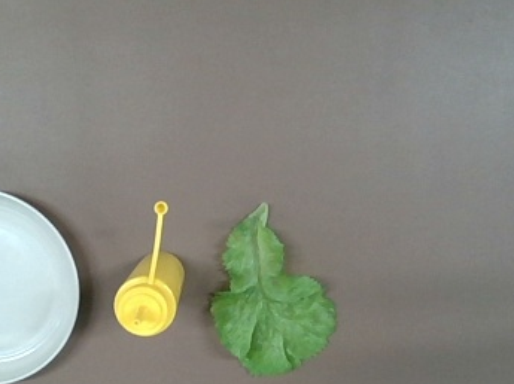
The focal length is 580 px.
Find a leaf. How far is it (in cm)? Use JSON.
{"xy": [274, 319], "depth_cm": 57.4}
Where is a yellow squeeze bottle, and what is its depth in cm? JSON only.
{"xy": [149, 296], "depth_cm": 43.0}
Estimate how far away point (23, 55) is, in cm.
55.0
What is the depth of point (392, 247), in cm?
57.2
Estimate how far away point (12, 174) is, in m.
0.57
